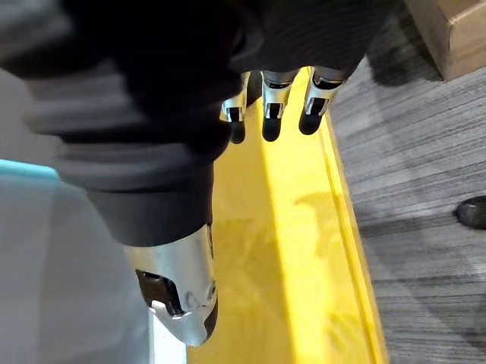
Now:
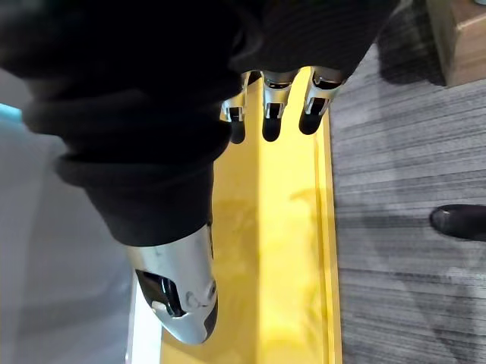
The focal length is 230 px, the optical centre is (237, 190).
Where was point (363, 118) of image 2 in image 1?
[365, 124]
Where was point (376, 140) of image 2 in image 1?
[382, 143]
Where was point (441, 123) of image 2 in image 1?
[446, 118]
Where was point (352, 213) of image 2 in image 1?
[372, 220]
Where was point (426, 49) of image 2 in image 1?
[416, 49]
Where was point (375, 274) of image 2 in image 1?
[409, 282]
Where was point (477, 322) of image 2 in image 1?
out of view
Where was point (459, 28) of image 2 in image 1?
[451, 23]
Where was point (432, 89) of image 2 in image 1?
[430, 86]
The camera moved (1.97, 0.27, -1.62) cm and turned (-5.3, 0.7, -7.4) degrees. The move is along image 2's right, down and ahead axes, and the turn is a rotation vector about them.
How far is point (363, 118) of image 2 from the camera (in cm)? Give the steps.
Same point in image 1: (365, 124)
Lens distortion: small
Without the rotation = (365, 124) rotated by (5.3, -0.7, 7.4) degrees = (374, 118)
Shift in x = 374 - 363 = 11 px
Pixels from centre = 374 - 237 = 137 px
Depth = (focal length * move right - pixels from centre * move ahead) / shift = (230 * 1.97 - 137 * (-1.62)) / 11 = (453.1 - (-221.94)) / 11 = 675.04 / 11 = 61.4 cm
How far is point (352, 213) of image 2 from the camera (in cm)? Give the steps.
Same point in image 1: (372, 220)
Lens distortion: small
Without the rotation = (372, 220) rotated by (5.3, -0.7, 7.4) degrees = (363, 215)
Shift in x = 363 - 352 = 11 px
Pixels from centre = 363 - 237 = 126 px
Depth = (focal length * move right - pixels from centre * move ahead) / shift = (230 * 1.97 - 126 * (-1.62)) / 11 = (453.1 - (-204.12)) / 11 = 657.22 / 11 = 59.7 cm
